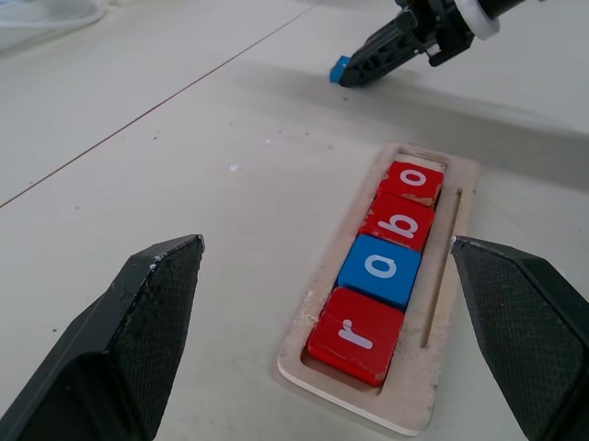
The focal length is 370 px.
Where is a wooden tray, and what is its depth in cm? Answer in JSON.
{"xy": [399, 404], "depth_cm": 13.1}
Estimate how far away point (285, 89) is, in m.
0.308
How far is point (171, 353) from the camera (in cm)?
7.7
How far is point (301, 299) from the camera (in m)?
0.168
